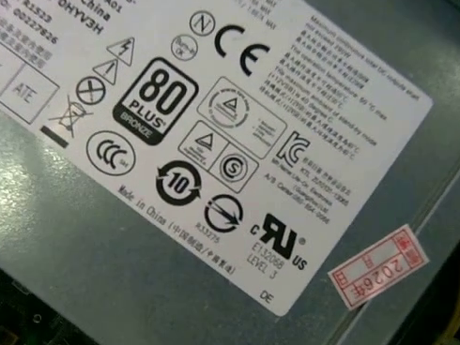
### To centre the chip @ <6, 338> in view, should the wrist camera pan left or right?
left

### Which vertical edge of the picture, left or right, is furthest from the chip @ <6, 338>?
right

